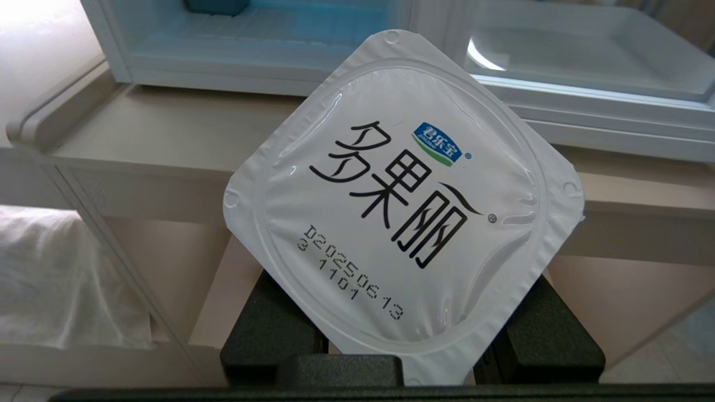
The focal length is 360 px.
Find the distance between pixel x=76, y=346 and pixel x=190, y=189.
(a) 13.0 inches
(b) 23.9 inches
(b) 23.9 inches

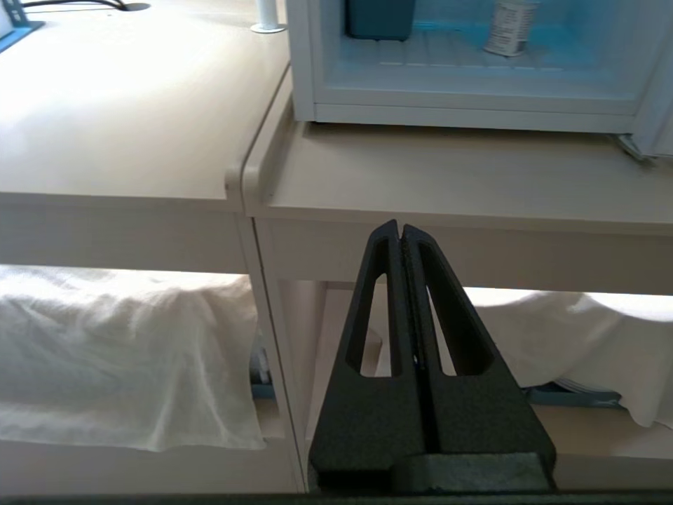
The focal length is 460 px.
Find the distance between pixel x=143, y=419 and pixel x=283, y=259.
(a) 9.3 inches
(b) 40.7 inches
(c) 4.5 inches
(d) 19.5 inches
(d) 19.5 inches

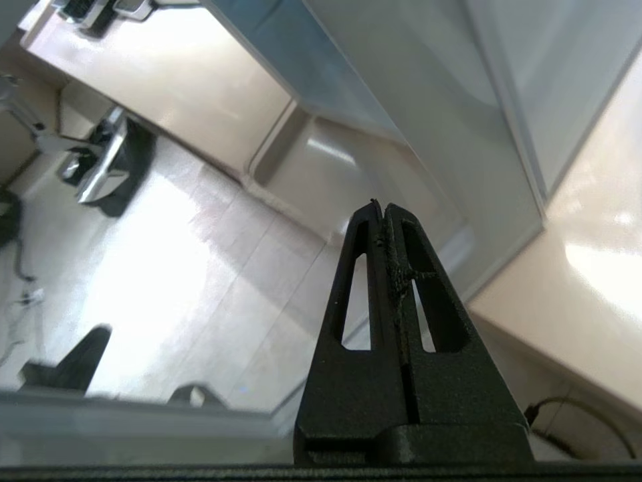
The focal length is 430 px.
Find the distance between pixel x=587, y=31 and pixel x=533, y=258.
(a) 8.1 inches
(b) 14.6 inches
(a) 8.1 inches

